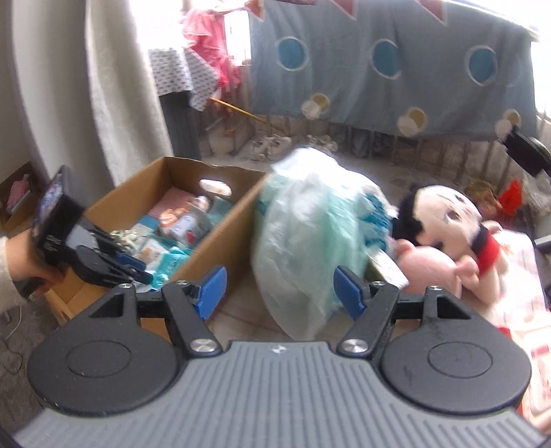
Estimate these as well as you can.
The grey curtain at 69,103 to the box at 226,222, how far? Report lengths in inches.

Around 29 in.

Tell me the distance from the viewpoint to the box at 226,222. Report lengths in inches.

The camera is 14 in from the box at 226,222.

What's the z-distance of the surface at 154,186 from the camera? Report lengths in inches.

I'd say 21 in.

Straight-line distance, the pink plush at 430,265 to the surface at 480,193? Report lengths in inches.

They're about 47 in apart.

